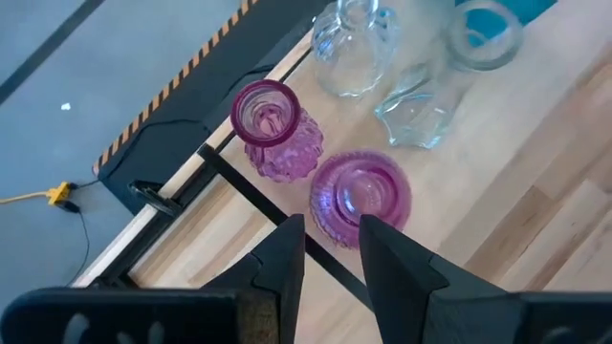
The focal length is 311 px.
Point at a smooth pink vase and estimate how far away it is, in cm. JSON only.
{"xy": [362, 195], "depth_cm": 14.9}
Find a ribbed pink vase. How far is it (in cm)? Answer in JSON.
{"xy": [266, 129], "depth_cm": 16.4}
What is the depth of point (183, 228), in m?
0.419
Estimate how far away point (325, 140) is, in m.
0.271
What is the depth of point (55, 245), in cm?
127.9
